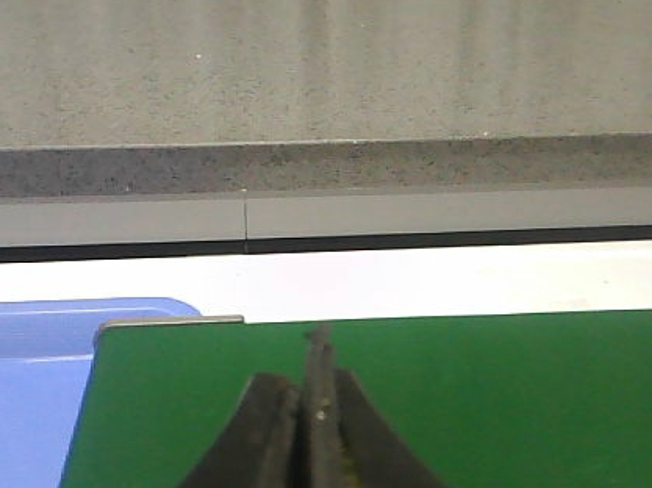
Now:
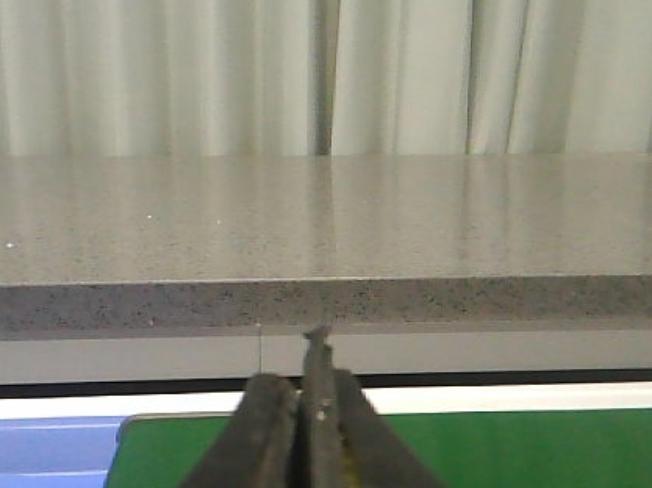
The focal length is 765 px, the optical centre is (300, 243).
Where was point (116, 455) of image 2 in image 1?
[93, 366]
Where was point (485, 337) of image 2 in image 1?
[486, 199]
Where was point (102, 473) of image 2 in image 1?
[84, 358]
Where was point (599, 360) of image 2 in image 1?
[605, 221]
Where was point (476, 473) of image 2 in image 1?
[471, 395]
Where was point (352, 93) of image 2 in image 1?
out of view
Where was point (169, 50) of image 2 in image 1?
out of view
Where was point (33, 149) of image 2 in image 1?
out of view
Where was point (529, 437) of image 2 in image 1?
[529, 347]
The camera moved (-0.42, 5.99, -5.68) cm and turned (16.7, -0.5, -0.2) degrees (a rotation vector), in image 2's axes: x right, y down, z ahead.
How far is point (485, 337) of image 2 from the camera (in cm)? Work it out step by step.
Same point in image 1: (486, 199)
Lens distortion: small
Without the rotation = (486, 199) rotated by (-16.7, 0.5, 0.2) degrees = (498, 426)
Shift in y = 426 − 337 = 89 px
Pixels from centre = 426 − 243 = 183 px
Depth = (focal length × move down − pixels from centre × move ahead) ÷ shift = (765 × 5.99 − 183 × (-5.68)) ÷ 89 = (4582.35 − (-1039.44)) ÷ 89 = 5621.79 ÷ 89 = 63.2 cm
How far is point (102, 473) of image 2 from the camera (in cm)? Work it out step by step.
Same point in image 1: (84, 358)
Lens distortion: small
Without the rotation = (84, 358) rotated by (-16.7, 0.5, 0.2) degrees = (71, 602)
Shift in y = 602 − 473 = 129 px
Pixels from centre = 602 − 243 = 359 px
Depth = (focal length × move down − pixels from centre × move ahead) ÷ shift = (765 × 5.99 − 359 × (-5.68)) ÷ 129 = (4582.35 − (-2039.12)) ÷ 129 = 6621.47 ÷ 129 = 51.3 cm
